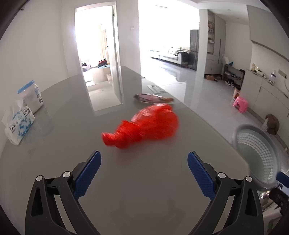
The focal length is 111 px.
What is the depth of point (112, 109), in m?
0.34
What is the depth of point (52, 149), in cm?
20.8
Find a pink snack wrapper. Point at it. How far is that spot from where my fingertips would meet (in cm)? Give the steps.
Where the fingertips would meet: pixel (144, 149), depth ≈ 13.1 cm
Pink snack wrapper: pixel (153, 98), depth ≈ 32.9 cm
Forward = object depth - fingertip depth = 32.9 - 13.1 = 19.8 cm
Right of the fingertips ≈ 2.7 cm
Down from the fingertips ≈ -10.4 cm
Distance = sqrt(forward^2 + right^2 + down^2) = sqrt(19.8^2 + 2.7^2 + (-10.4)^2) = 22.5 cm
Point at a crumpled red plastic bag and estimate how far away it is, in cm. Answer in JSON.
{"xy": [144, 125], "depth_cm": 22.4}
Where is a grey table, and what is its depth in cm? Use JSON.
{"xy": [126, 180], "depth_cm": 16.6}
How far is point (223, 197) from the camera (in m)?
0.04
